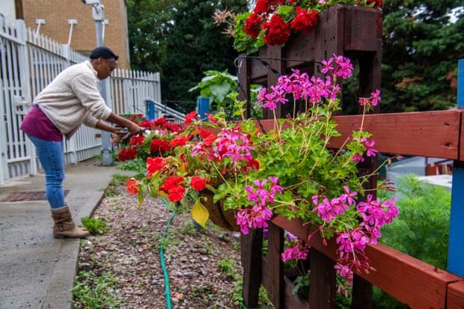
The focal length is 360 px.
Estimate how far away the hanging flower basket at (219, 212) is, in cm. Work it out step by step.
Edge pixels: (200, 196), (239, 229)
Physical size ~ 22.8 cm
Size in pixels = sqrt((239 - 200)**2 + (229 - 196)**2) = 51 px
Distance from the camera = focal length * physical size / size in pixels = 360 * 22.8 / 51 = 160.9 cm
